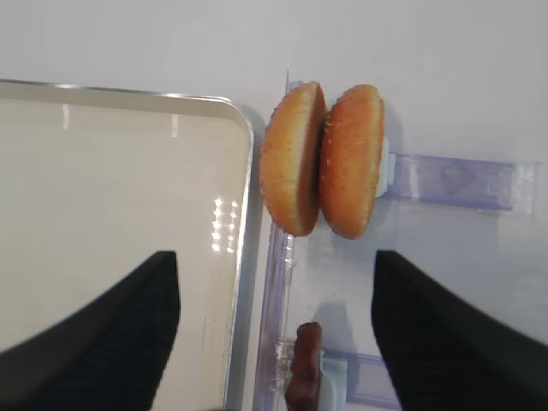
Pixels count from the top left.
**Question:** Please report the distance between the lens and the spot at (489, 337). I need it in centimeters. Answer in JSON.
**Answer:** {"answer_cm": 7.4}

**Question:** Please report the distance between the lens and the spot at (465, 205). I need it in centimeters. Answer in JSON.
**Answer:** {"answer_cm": 29.6}

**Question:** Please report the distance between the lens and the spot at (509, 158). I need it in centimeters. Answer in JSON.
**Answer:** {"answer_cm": 29.3}

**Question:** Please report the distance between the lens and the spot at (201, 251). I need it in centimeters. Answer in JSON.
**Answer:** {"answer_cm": 32.0}

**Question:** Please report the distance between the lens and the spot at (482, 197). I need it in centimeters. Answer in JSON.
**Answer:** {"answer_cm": 29.5}

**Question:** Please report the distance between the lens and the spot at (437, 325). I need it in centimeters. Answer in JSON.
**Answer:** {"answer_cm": 7.9}

